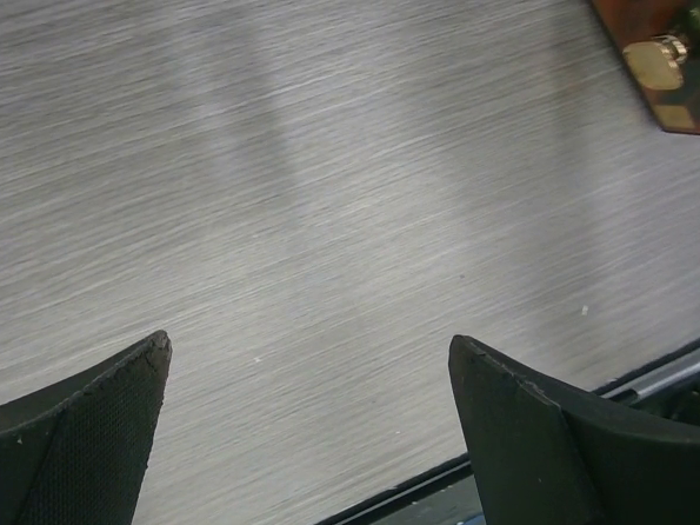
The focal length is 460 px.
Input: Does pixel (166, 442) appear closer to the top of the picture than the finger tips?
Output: No
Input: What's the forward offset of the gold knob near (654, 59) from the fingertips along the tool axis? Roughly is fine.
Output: 21 cm
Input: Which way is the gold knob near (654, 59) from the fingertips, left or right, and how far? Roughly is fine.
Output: Right: 22 cm
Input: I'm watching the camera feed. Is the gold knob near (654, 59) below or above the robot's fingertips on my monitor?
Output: Above
